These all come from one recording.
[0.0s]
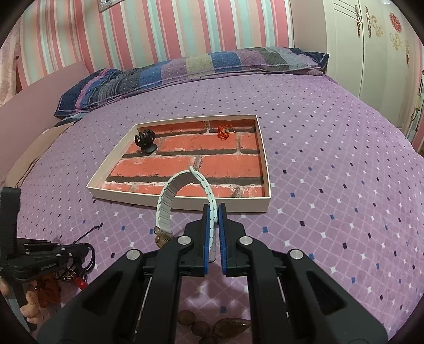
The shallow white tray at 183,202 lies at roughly 22.3 centimetres from the camera.
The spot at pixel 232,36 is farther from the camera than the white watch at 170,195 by 100.4 centimetres.
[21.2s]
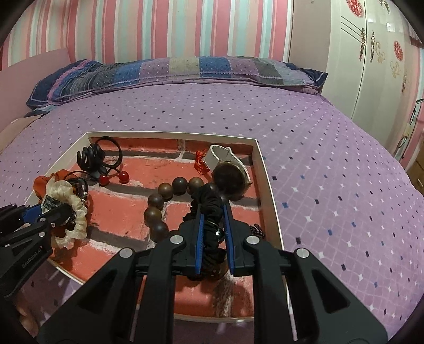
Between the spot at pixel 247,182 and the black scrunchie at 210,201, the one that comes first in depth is the black scrunchie at 210,201.
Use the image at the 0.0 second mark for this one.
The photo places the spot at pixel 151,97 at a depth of 75.4 centimetres.
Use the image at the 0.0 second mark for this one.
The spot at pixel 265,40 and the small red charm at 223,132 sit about 146.7 centimetres from each other.
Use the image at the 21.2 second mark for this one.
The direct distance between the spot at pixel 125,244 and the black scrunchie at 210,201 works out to 10.7 centimetres.
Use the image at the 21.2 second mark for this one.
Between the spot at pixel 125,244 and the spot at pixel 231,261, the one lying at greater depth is the spot at pixel 125,244.
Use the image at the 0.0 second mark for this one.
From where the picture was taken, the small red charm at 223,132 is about 37.2 centimetres away.
